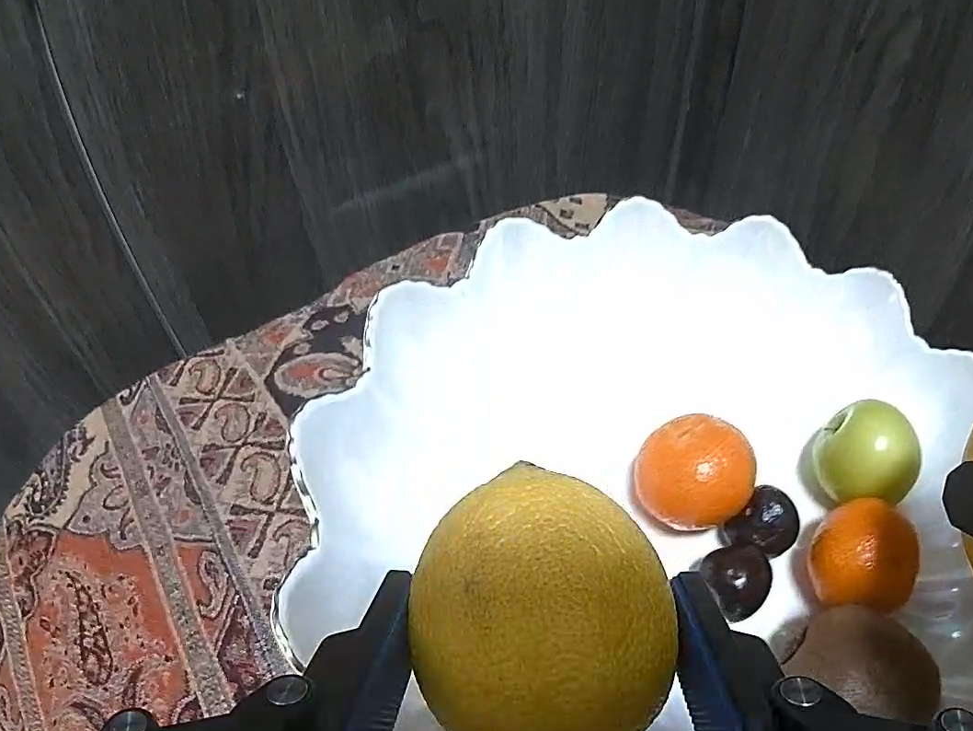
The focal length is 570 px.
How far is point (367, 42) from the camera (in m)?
0.248
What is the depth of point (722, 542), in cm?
21.7
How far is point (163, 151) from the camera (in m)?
0.221
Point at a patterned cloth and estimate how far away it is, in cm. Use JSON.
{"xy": [108, 551], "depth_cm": 20.5}
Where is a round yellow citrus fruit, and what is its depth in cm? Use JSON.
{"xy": [543, 612], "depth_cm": 8.8}
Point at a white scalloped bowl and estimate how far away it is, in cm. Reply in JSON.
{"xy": [513, 330], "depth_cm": 23.3}
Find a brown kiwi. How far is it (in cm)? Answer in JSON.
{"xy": [872, 666], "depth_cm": 14.1}
